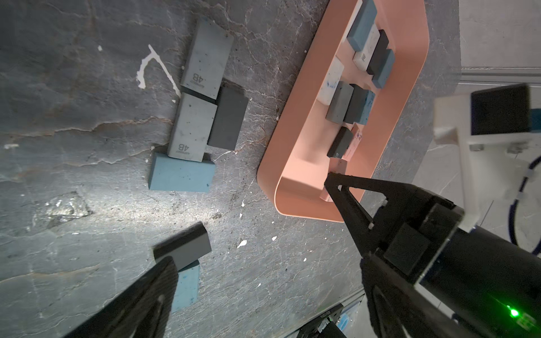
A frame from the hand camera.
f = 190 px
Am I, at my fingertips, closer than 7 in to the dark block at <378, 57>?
Nope.
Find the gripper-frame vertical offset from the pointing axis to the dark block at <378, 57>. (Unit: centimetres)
up by 9.1
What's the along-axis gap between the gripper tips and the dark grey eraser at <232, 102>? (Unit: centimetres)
9.3
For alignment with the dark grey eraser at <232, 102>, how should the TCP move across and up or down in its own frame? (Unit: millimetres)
left by 30; up by 59
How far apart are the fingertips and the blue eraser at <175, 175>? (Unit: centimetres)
9.4
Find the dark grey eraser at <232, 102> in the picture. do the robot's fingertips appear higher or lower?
Lower.
